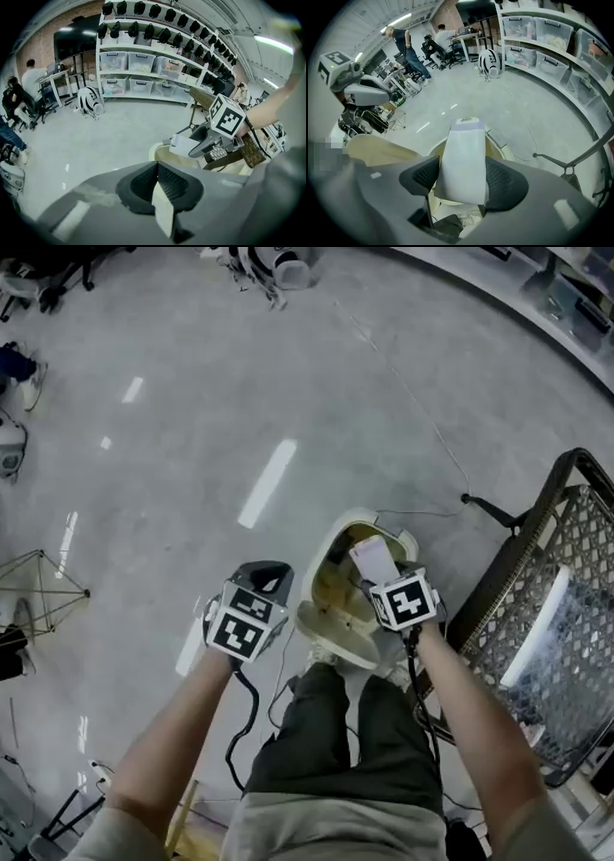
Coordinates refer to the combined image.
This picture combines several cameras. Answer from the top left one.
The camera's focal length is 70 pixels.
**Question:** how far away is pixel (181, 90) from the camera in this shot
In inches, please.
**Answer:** Roughly 53.3 inches from the viewpoint.

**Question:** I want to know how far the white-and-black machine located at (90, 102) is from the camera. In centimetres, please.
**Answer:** 80.7 centimetres from the camera.

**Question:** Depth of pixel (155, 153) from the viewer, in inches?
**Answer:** Roughly 13.4 inches from the viewpoint.

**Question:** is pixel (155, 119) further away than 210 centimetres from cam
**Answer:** No.

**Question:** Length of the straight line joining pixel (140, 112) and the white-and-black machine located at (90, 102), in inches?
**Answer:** Estimated: 31.7 inches.

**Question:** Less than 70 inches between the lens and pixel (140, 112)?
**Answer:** Yes.

